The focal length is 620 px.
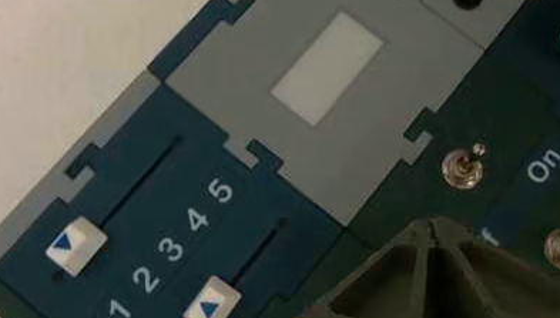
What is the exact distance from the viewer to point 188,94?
10.76 inches

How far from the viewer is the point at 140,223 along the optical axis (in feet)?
0.87

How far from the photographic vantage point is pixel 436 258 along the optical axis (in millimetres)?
116

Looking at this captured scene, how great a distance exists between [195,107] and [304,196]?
0.06 metres

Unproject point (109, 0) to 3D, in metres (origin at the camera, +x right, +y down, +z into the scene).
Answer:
(-0.098, -0.094, 0.383)

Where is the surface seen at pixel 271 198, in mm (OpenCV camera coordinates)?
(-2, 16, 261)

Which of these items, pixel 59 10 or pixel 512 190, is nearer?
pixel 512 190

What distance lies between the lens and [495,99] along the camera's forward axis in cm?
25.8

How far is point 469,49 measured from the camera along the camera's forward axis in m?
0.26

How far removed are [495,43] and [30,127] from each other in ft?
0.85

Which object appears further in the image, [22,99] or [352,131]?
[22,99]

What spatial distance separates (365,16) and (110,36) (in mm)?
172

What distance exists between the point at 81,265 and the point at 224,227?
0.06 meters

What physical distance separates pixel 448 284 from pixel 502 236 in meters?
0.15

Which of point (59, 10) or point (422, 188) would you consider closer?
point (422, 188)

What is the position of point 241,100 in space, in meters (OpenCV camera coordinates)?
(-0.015, -0.025, 0.270)

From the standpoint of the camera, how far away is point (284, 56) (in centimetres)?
27.2

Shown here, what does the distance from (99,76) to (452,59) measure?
0.21 metres

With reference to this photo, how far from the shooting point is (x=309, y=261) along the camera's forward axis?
0.834ft

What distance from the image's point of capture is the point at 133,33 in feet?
1.24

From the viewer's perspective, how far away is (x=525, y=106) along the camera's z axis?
0.26 metres
